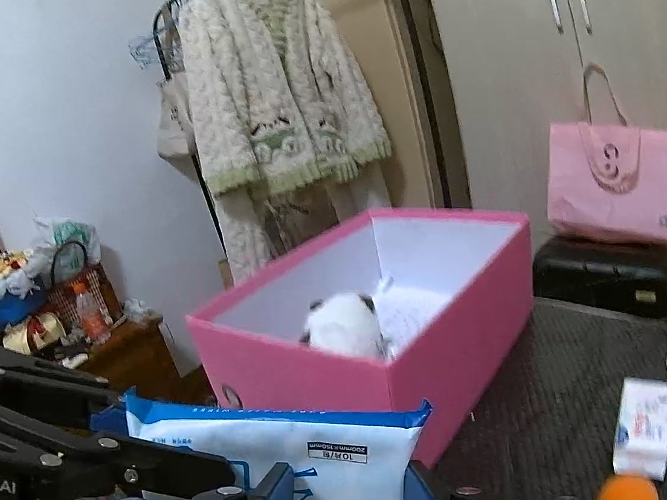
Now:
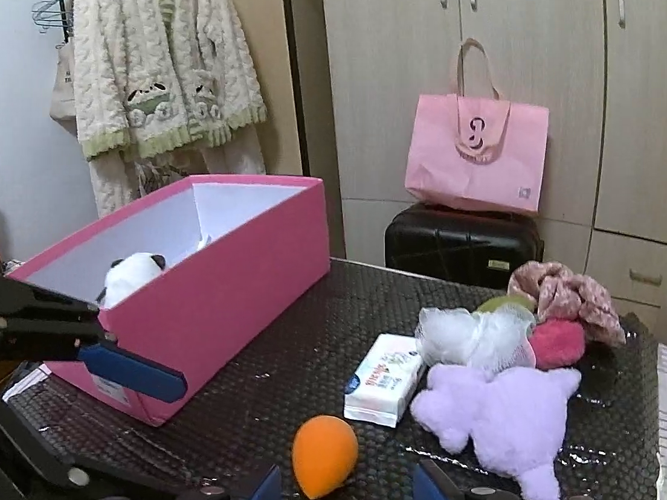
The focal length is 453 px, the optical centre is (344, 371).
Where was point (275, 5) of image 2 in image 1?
[385, 36]
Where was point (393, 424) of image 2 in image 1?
[661, 473]
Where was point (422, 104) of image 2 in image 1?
[554, 133]
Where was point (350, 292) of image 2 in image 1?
[564, 335]
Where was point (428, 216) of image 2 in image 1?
[569, 248]
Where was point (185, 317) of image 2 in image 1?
[443, 368]
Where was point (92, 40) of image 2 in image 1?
[207, 72]
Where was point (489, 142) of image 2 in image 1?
[625, 170]
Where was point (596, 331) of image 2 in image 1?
out of view
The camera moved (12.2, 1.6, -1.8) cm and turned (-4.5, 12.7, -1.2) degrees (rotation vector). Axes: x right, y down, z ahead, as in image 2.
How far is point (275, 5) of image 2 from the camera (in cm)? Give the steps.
In image 1: (385, 36)
Lens distortion: too large to triangulate
Depth by eye ≈ 100.2 cm
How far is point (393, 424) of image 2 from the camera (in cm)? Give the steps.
In image 1: (661, 473)
Lens distortion: too large to triangulate
Depth by eye ≈ 31.6 cm
